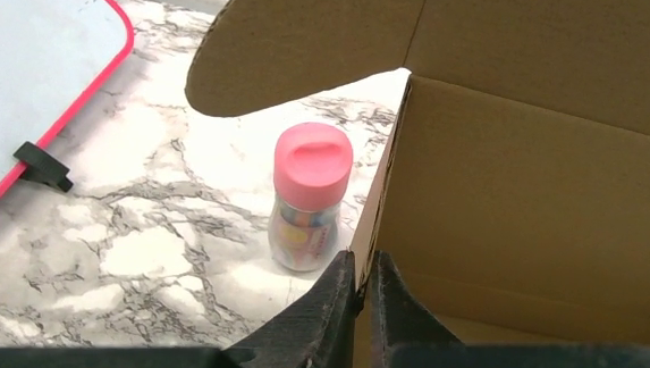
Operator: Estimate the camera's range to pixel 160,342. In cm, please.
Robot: 32.6
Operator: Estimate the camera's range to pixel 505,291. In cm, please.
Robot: 26.4
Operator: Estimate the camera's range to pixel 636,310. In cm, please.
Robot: 25.7
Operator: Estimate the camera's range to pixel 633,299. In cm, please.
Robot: 24.3
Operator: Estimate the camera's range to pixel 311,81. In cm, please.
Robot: 12.7
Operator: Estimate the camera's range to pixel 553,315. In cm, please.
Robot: 28.6
